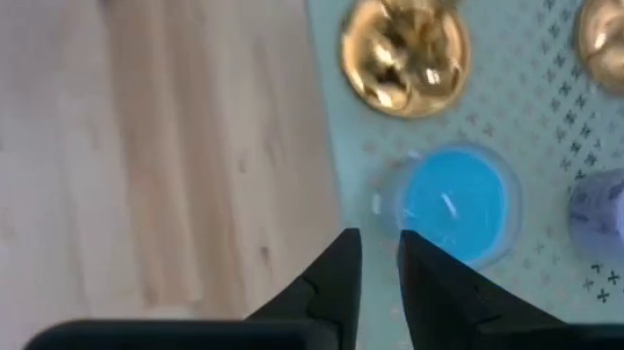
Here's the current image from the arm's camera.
(1) Locate the squat blue cylinder with one point.
Solution: (455,206)
(2) Relative to the gripper's current aim, how far over and up or down is the gold bases at (405,45)?
Solution: Approximately 1.6 centimetres to the right and 5.3 centimetres up.
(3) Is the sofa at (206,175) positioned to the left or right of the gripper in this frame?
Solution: I don't see the sofa anywhere in the frame.
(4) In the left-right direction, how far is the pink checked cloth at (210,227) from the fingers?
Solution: No pink checked cloth in view, so I can't say.
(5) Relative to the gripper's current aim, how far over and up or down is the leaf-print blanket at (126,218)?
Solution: There isn't a leaf-print blanket in this view.
